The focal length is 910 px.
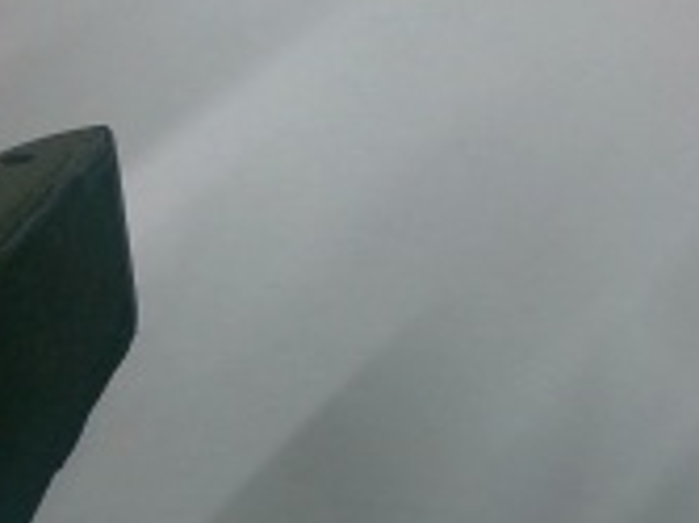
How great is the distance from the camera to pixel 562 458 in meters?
0.117

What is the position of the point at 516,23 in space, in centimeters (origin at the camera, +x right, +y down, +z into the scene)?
(3.0, -4.2, 15.6)

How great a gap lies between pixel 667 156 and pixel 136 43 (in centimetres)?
9.1

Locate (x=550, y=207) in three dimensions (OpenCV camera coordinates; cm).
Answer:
(3.1, -0.8, 13.6)

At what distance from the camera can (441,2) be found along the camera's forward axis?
0.523 feet

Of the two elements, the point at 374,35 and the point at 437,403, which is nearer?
the point at 437,403

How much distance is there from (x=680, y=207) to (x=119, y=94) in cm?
9.2

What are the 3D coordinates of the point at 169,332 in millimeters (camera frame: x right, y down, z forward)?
(-25, 10, 130)

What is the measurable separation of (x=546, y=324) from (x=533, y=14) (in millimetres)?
61

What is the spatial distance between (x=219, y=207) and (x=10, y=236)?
0.062m

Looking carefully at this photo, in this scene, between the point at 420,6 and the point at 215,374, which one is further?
the point at 420,6

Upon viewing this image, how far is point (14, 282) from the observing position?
3.09 inches

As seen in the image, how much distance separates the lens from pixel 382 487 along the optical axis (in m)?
0.117

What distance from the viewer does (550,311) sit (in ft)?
0.420

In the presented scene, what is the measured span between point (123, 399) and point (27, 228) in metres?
0.050

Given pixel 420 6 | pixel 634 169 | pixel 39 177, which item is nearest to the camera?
pixel 39 177

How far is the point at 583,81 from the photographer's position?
14.9 cm

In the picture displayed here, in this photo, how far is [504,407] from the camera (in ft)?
0.397

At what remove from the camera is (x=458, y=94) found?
14.9cm

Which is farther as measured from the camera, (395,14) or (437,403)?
(395,14)

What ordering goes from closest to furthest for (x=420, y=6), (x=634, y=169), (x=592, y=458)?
(x=592, y=458)
(x=634, y=169)
(x=420, y=6)

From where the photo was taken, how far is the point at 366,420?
0.122m

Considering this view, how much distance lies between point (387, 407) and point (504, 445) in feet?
0.053
